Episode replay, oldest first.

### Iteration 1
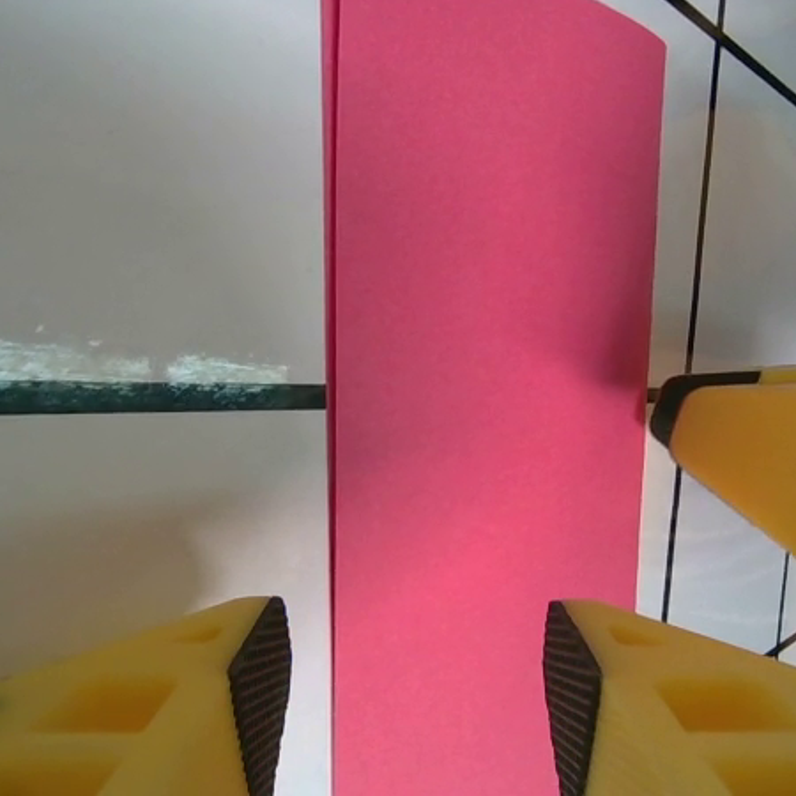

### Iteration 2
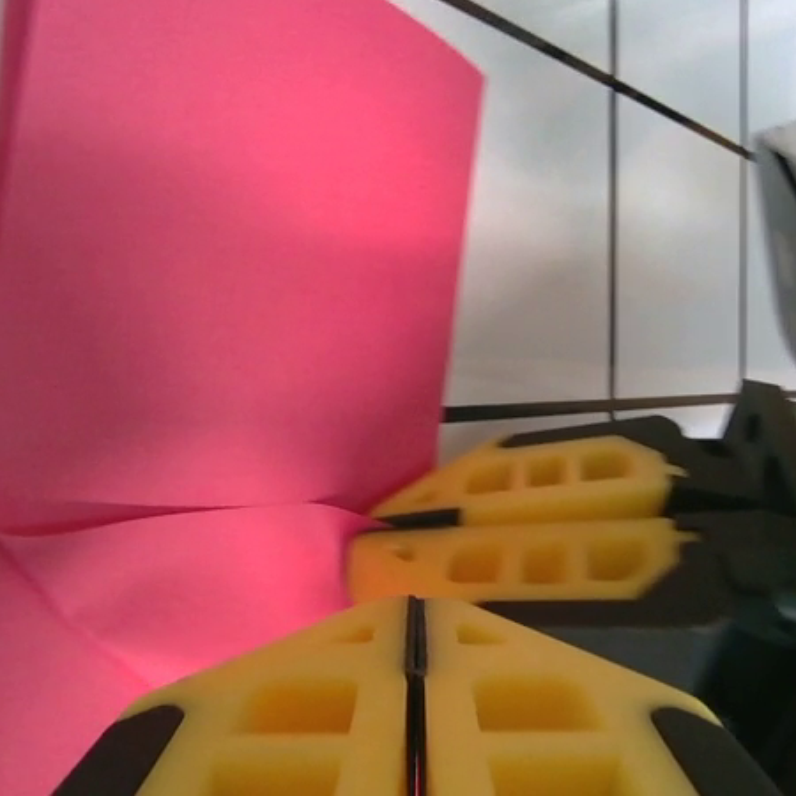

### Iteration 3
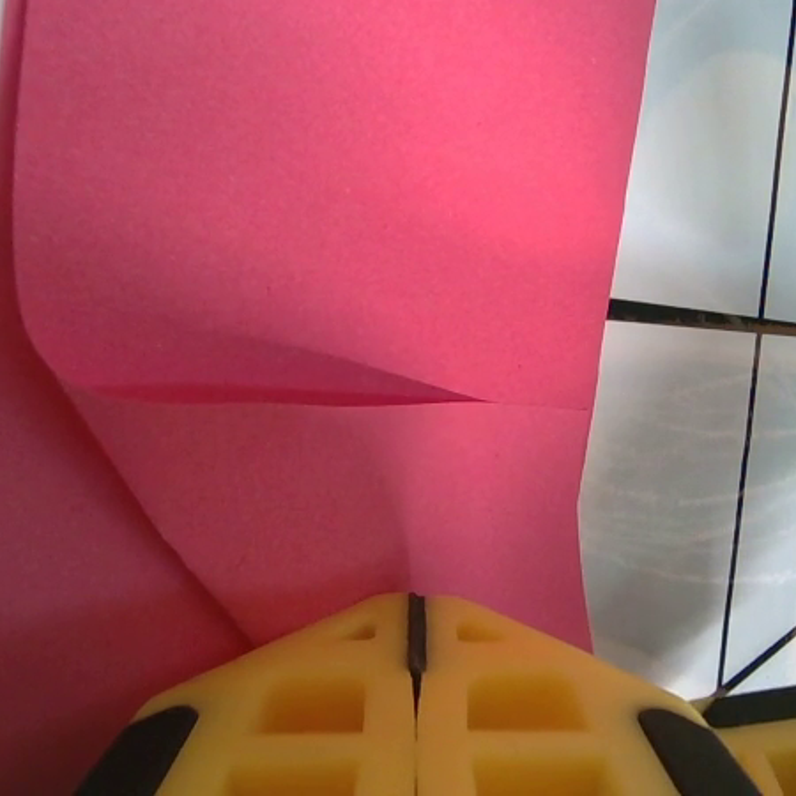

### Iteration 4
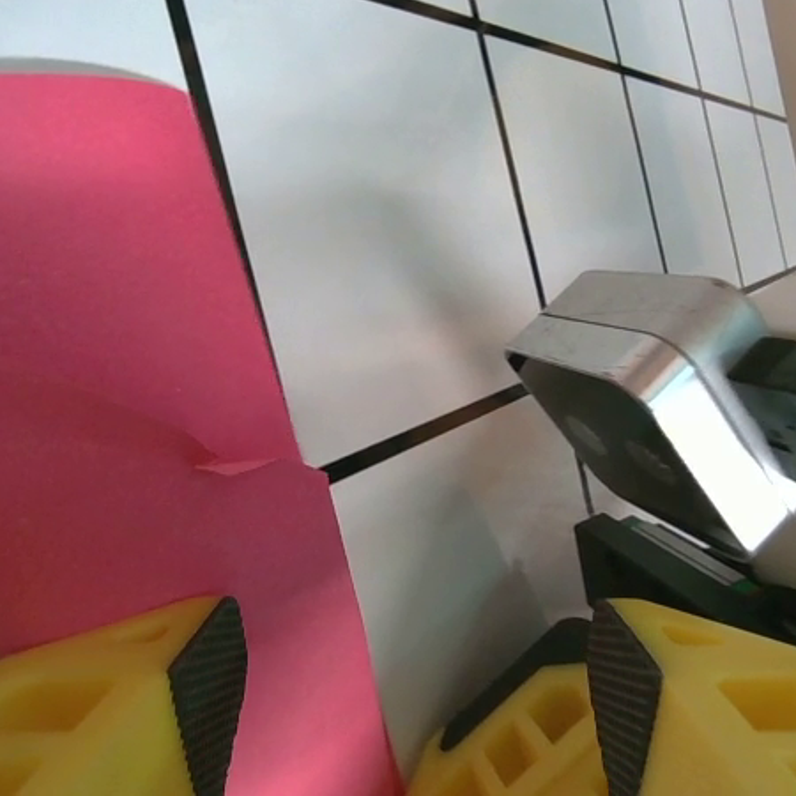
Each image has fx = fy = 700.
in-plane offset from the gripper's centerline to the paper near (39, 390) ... 2.0 in to the left / 1.1 in up
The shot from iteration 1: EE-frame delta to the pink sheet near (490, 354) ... 0.6 in to the right / 0.6 in up / 2.2 in forward
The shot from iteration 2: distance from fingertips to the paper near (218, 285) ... 2.8 in
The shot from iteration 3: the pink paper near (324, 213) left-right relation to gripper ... Left
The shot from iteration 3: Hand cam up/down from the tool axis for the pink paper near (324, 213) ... Up
